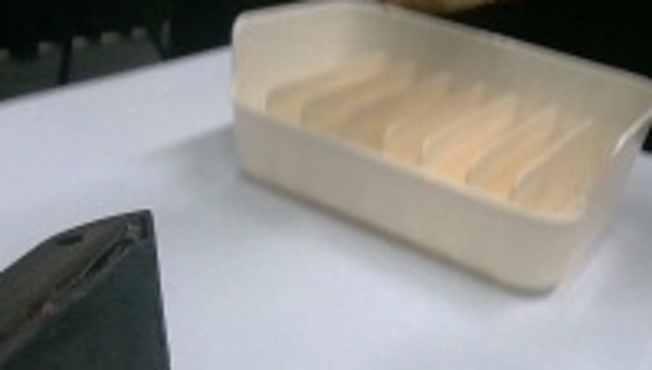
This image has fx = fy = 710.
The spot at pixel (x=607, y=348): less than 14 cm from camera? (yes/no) No
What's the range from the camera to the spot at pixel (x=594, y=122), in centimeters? 42.8 cm
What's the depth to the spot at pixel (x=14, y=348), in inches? 2.6 in
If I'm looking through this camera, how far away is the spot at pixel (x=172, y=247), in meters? 0.377 m
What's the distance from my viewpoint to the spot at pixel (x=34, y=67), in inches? 100.4 in
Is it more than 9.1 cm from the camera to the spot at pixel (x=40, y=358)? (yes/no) No
